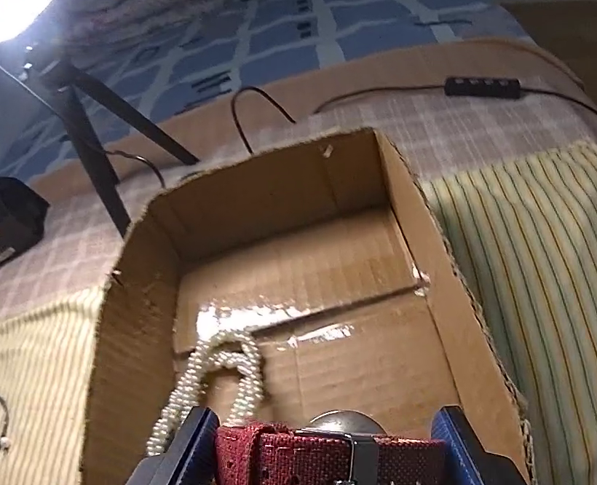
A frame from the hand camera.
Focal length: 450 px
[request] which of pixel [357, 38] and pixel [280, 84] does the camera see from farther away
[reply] Pixel [357, 38].
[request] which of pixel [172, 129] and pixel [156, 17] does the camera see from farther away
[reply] Pixel [156, 17].
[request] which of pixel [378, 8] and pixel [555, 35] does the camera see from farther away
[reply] Pixel [555, 35].
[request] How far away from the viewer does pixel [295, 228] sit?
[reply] Approx. 12.0 inches.
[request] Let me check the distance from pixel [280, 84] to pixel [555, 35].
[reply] Approx. 43.7 inches.
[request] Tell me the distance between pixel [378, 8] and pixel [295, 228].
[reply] Approx. 21.0 inches.
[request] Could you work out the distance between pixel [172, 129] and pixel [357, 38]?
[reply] Approx. 11.1 inches.
